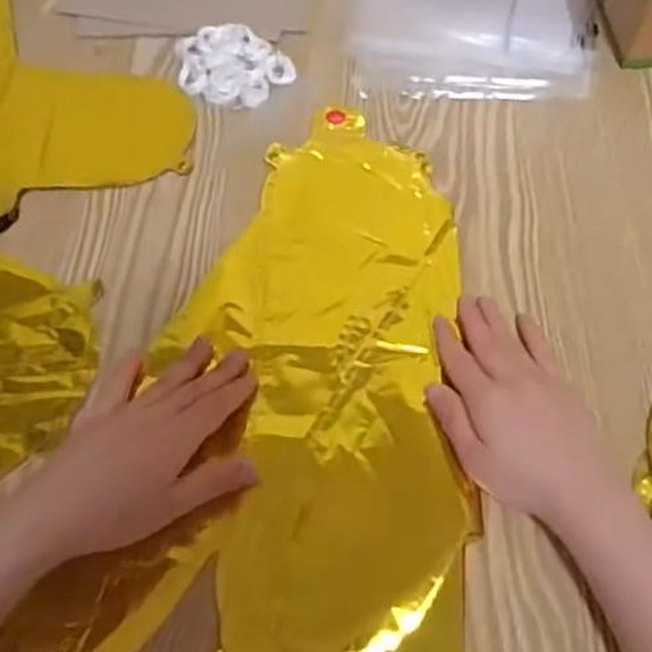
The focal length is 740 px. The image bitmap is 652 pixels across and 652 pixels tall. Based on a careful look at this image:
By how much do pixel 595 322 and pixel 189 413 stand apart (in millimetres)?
265

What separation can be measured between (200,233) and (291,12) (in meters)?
0.237

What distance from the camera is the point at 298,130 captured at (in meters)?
0.568

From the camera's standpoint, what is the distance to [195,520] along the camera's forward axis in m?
0.441

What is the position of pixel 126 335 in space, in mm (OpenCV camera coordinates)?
(-125, 4, 498)

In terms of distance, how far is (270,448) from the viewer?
0.450m

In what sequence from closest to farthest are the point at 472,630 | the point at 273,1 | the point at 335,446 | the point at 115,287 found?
the point at 472,630 < the point at 335,446 < the point at 115,287 < the point at 273,1

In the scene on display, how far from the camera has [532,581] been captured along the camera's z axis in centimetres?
41.4

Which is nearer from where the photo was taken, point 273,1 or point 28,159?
point 28,159

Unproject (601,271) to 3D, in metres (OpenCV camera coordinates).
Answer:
(0.194, -0.039, 0.502)

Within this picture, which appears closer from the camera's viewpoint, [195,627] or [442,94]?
[195,627]

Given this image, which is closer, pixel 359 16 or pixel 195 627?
pixel 195 627

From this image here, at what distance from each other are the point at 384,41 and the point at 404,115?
0.084m

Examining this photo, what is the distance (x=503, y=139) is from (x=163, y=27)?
30.5cm

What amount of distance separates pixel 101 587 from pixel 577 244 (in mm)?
368

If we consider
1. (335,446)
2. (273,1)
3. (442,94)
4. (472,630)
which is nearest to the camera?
(472,630)

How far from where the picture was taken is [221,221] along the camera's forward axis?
1.763ft

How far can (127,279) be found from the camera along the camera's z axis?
1.701 feet

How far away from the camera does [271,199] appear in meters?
0.543

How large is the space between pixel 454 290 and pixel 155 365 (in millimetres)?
199

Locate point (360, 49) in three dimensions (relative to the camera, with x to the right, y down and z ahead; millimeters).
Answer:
(30, -233, 608)

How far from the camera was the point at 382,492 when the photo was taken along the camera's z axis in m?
0.440

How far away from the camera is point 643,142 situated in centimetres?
54.9
